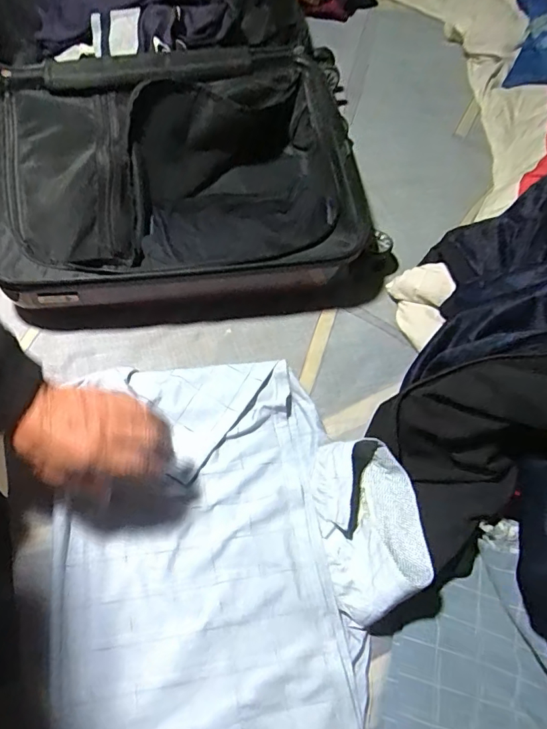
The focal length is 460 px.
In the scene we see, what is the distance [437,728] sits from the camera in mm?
438

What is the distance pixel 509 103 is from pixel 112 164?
2.304 feet

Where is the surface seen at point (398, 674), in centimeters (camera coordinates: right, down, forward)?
(12.2, 31.9, 46.9)

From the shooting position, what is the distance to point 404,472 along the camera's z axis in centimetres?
53.9

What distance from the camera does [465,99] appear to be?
38.53 inches

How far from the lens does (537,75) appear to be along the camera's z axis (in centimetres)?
95.1

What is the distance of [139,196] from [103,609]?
542 mm

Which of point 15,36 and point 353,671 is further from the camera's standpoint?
point 15,36

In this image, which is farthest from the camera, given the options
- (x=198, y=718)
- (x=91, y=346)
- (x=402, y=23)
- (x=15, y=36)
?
(x=402, y=23)

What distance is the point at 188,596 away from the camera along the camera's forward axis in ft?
1.535

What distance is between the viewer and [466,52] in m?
1.015

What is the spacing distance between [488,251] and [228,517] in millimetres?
443

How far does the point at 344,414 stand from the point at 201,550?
0.253 metres

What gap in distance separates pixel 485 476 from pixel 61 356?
51.9 centimetres

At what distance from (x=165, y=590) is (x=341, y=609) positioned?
0.620 ft

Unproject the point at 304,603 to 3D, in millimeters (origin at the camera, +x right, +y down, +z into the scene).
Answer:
(29, 260, 486)

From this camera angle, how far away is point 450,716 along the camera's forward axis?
0.443 m

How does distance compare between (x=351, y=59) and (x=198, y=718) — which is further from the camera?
(x=351, y=59)

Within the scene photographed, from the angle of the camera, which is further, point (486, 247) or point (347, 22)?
point (347, 22)

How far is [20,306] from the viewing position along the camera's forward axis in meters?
0.570

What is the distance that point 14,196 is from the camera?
58.0 cm

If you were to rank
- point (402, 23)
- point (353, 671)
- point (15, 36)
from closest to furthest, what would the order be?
point (353, 671), point (15, 36), point (402, 23)

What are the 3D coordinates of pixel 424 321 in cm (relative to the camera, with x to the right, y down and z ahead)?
(19.3, -5.1, 68.6)
